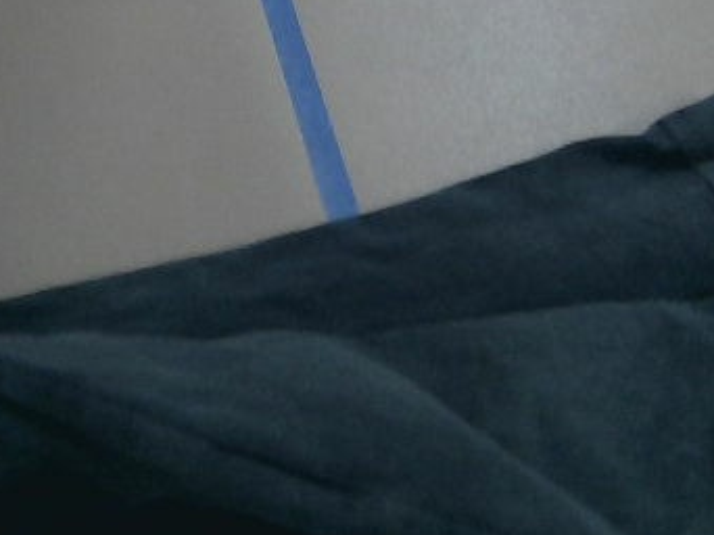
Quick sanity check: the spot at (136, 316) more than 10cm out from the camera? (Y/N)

Y

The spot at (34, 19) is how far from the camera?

32.4cm

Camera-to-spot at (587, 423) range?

24.5cm

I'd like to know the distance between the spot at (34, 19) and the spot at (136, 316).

12.1cm

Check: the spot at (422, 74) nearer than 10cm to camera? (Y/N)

N

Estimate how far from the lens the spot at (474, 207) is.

27.8cm

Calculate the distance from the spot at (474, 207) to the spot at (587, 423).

6.9cm

